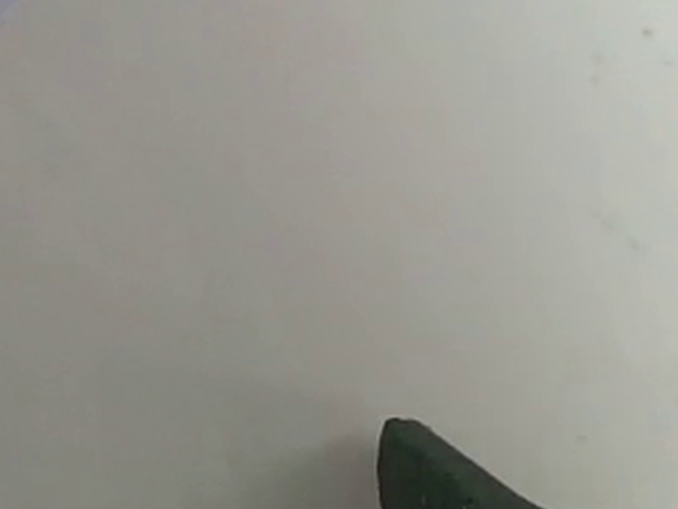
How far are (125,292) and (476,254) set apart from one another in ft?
0.203

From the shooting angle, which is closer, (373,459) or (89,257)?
(373,459)

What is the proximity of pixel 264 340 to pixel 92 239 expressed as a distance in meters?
0.042

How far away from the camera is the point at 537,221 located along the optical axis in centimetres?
16.0

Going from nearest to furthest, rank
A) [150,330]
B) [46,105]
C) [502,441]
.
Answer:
1. [502,441]
2. [150,330]
3. [46,105]

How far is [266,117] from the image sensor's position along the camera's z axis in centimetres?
17.1

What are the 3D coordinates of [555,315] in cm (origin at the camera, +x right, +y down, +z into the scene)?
(3.2, 0.9, 15.6)

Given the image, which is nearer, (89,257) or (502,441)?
(502,441)

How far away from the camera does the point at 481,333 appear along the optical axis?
0.509 feet

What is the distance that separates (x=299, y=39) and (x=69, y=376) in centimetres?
7.4

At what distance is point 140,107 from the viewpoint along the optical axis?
0.593 ft

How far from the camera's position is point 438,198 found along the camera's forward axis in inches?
6.37

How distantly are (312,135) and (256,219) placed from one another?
0.66 inches

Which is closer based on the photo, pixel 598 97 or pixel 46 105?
pixel 598 97

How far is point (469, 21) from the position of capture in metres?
0.172

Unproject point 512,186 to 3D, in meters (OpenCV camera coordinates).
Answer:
(0.027, -0.011, 0.162)

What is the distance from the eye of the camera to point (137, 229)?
176mm

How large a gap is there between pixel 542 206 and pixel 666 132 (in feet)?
0.083

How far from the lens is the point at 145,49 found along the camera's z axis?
0.599ft

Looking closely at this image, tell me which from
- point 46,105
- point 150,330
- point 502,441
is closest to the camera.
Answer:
point 502,441

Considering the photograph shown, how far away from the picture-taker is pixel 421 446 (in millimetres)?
131

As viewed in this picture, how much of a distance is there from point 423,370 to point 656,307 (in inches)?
1.43

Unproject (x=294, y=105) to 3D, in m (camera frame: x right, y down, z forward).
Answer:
(-0.008, -0.025, 0.170)
